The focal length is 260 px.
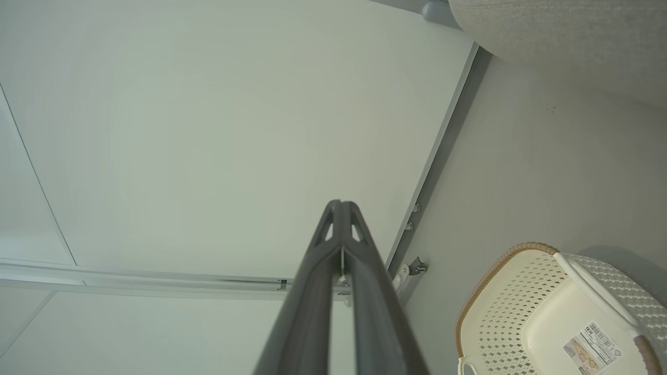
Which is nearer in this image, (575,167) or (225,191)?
(575,167)

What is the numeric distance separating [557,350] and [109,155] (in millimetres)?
1130

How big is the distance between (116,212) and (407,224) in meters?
1.01

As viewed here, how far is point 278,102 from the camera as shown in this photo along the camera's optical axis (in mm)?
683

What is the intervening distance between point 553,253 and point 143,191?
98.0 centimetres

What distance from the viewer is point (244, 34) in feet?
1.96

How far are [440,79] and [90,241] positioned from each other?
1.24 m

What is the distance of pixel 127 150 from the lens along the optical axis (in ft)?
2.31

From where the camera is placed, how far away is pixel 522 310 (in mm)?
467

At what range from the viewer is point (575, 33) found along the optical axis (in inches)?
7.13

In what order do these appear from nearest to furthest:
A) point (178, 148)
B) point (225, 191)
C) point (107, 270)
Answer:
point (178, 148)
point (225, 191)
point (107, 270)

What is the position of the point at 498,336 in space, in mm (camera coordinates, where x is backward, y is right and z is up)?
(-482, 323, -291)

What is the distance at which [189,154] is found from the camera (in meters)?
0.73

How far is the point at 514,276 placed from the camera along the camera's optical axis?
0.42 m

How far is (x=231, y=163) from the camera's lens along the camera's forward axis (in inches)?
29.92

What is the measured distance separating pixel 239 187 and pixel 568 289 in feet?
2.67

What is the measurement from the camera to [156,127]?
68.3cm

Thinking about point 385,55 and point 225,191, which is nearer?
point 385,55

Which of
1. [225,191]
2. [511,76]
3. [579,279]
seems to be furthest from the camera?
[225,191]

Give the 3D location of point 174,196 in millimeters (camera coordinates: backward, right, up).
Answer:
(-793, -493, -32)

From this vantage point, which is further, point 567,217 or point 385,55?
point 385,55

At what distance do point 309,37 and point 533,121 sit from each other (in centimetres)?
54.2

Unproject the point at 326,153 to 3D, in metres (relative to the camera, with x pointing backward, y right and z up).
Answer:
(-0.768, -0.016, 0.100)
